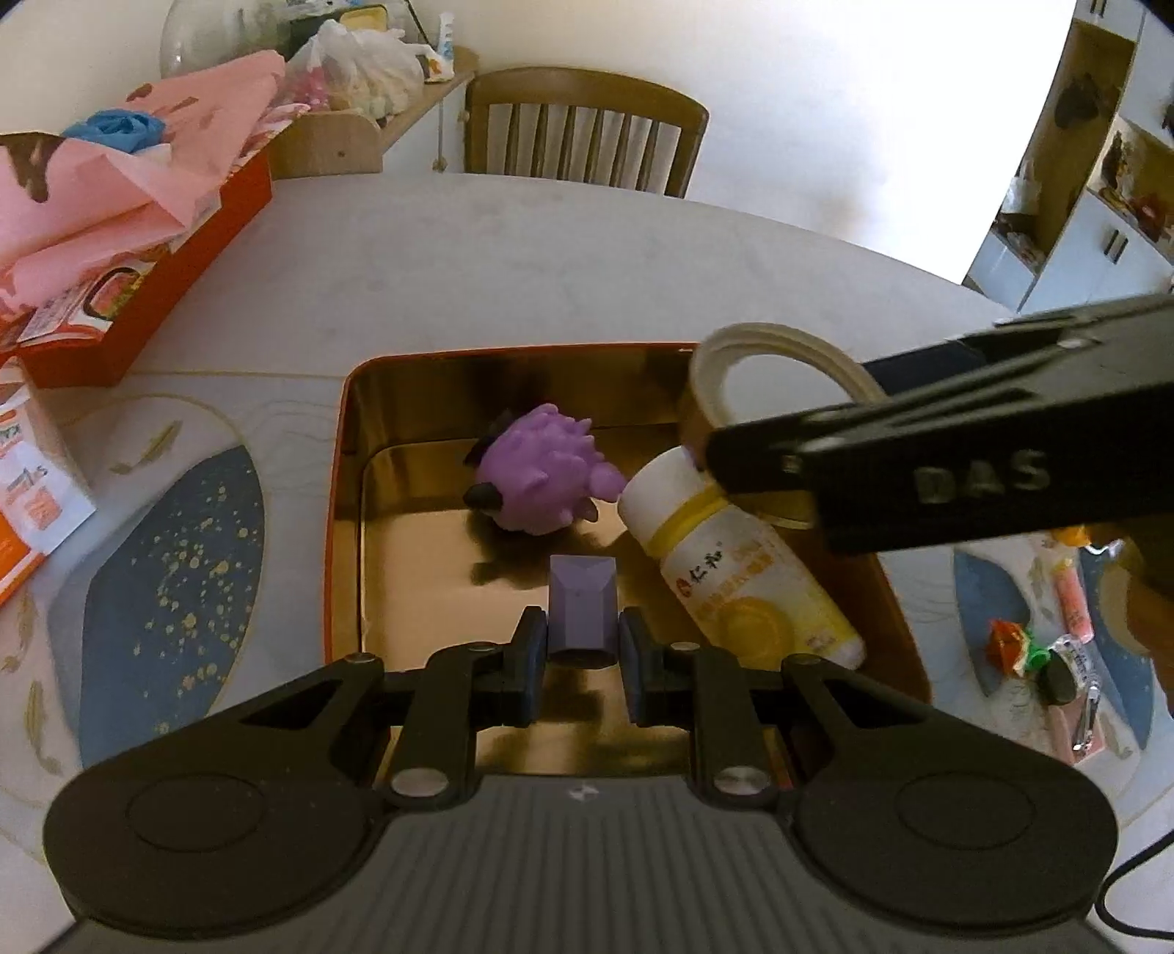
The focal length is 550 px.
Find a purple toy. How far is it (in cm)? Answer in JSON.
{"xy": [540, 475], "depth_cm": 19.8}
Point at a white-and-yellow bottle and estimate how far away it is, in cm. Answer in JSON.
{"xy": [731, 571], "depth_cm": 17.9}
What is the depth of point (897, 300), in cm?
44.6
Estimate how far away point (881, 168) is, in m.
0.970
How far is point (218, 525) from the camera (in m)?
0.218
